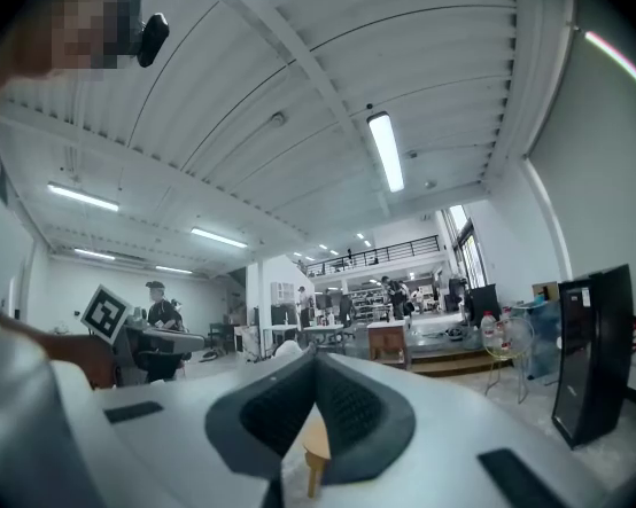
The distance between the camera and pixel (395, 359) comes out to 254 centimeters.
Seen from the camera, pixel (164, 336) lies at a depth of 19 centimeters.
Pixel (180, 274) sits deeper in the scene than pixel (382, 142), by 324 centimeters.
